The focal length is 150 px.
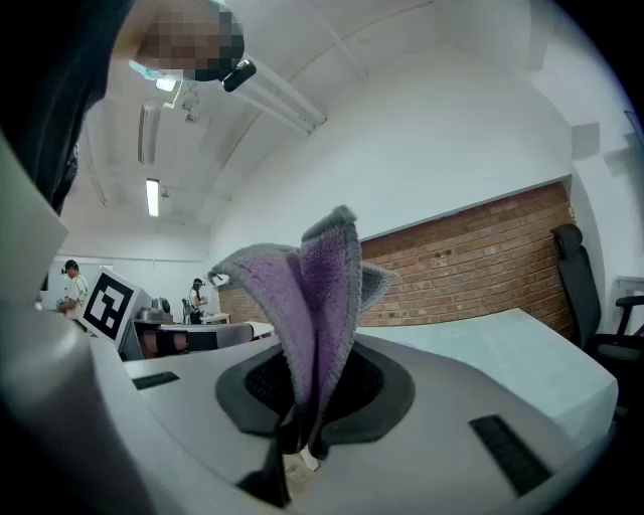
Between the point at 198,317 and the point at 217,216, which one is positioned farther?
the point at 217,216

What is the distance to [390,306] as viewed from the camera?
1004 mm

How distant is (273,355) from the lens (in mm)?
69

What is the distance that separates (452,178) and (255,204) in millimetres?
2186

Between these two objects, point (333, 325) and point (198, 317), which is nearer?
point (333, 325)

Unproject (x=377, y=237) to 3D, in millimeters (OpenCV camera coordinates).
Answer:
(430, -127, 1103)

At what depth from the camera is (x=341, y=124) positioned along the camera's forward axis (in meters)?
1.169

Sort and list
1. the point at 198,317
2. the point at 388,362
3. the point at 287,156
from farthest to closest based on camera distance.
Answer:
the point at 198,317, the point at 287,156, the point at 388,362

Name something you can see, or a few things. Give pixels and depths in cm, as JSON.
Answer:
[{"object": "cloth", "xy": [320, 292], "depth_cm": 7.8}]

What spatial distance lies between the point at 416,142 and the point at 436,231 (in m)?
0.623

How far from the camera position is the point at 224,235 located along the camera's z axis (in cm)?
272.5

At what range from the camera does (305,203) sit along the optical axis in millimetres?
1388

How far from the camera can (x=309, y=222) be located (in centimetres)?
134.7

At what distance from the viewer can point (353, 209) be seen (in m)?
1.081

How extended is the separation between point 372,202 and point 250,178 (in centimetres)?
213.8

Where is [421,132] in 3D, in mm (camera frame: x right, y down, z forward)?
(684, -837, 757)

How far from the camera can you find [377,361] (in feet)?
0.204

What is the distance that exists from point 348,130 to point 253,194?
159.5 centimetres
